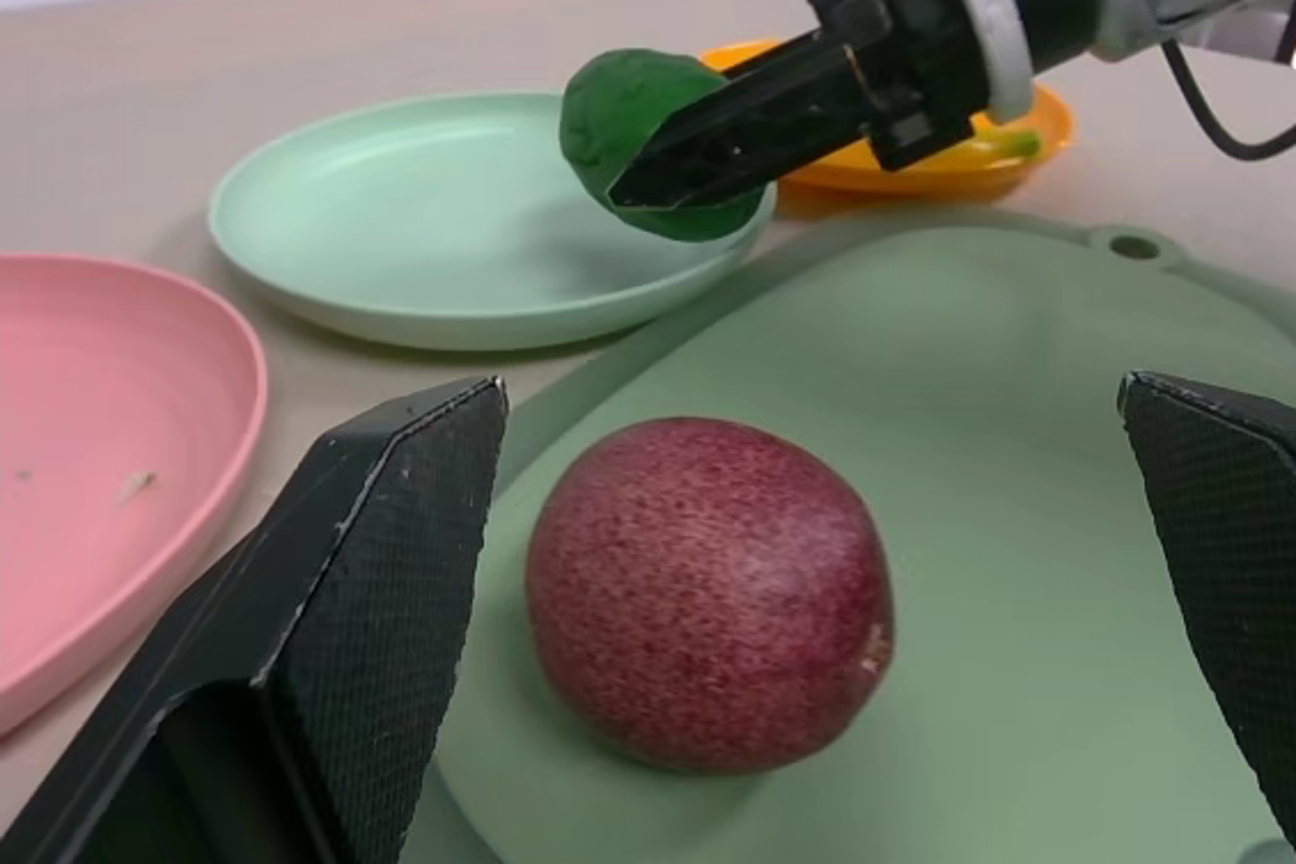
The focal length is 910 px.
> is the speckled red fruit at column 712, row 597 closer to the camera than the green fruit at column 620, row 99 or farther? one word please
closer
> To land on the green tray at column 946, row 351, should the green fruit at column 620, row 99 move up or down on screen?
down
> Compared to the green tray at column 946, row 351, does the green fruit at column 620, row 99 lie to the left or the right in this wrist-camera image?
left
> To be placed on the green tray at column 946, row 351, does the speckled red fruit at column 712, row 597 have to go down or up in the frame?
up
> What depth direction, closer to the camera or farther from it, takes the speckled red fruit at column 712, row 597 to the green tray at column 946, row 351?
farther
